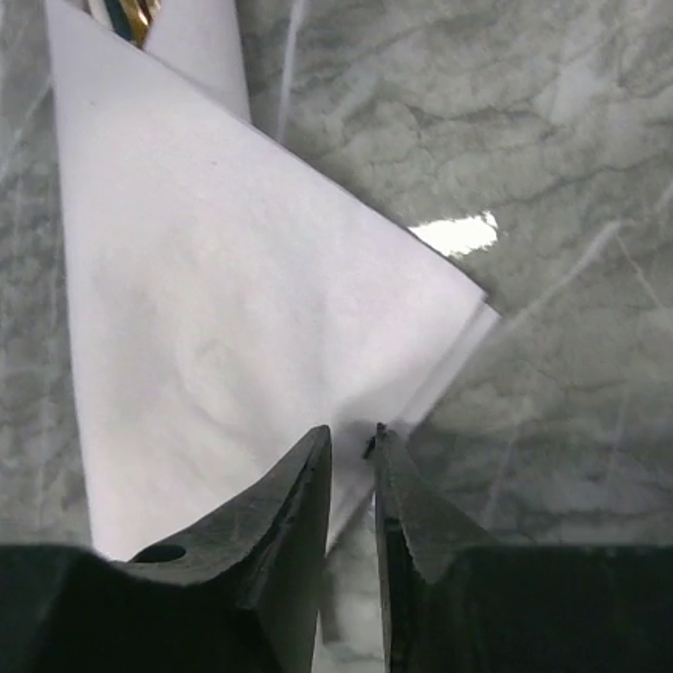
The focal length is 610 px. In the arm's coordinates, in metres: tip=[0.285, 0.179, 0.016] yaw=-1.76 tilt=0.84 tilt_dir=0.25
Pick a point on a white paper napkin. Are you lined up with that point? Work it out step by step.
White paper napkin: pixel (251, 309)
Where the gripper would land if lowered straight down: (361, 438)
Error right in the picture ≈ -0.029 m
Error up in the picture ≈ 0.033 m
Picture right, in the arm's axes = (cos(yaw), sin(yaw)) = (cos(-1.76), sin(-1.76)) = (-0.188, -0.982)
Picture up, in the arm's axes = (-sin(yaw), cos(yaw)) = (0.982, -0.188)
Move = error right × picture right + error up × picture up = -0.029 × (-0.188, -0.982) + 0.033 × (0.982, -0.188) = (0.038, 0.022) m
New position = tip + move = (0.285, 0.179) + (0.038, 0.022) = (0.323, 0.201) m
Distance to move = √(0.038² + 0.022²) = 0.044 m
Lined up (within 0.02 m)? 0.044 ≥ 0.02, so no
